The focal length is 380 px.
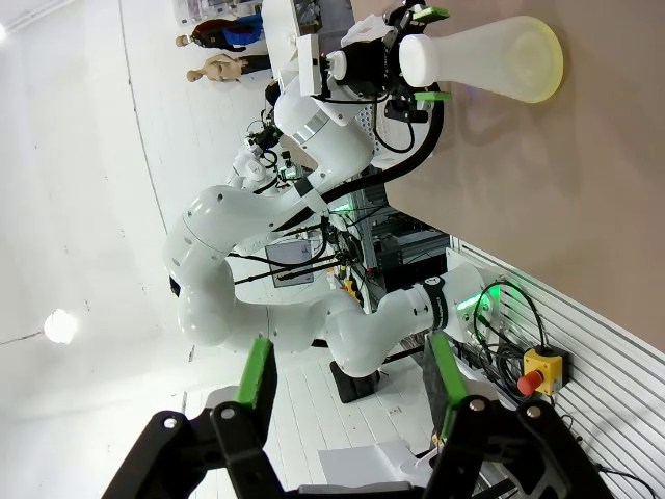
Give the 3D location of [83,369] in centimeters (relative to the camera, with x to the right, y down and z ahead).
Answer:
(-317.3, 143.6, 386.9)

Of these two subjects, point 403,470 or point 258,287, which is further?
point 258,287

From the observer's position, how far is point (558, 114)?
35.2 centimetres

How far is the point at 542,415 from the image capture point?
0.094 m

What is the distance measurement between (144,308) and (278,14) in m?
3.946

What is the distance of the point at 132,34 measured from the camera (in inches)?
134.16

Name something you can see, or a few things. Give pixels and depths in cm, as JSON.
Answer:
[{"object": "flask", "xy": [499, 57], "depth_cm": 30.1}]

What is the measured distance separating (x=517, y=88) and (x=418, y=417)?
3043 mm

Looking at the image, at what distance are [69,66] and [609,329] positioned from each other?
506.2 centimetres

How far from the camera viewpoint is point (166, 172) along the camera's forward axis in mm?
4052

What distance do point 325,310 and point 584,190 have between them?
1.931ft

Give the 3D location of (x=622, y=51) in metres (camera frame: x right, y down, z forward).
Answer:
(0.265, -0.188, 0.235)

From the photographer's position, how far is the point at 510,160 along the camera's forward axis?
46.3cm

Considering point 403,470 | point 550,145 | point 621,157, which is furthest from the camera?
point 403,470

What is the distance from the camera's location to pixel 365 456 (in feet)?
4.135

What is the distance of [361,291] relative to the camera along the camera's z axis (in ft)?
6.543

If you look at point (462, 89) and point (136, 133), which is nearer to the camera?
point (462, 89)

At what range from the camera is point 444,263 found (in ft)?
8.034
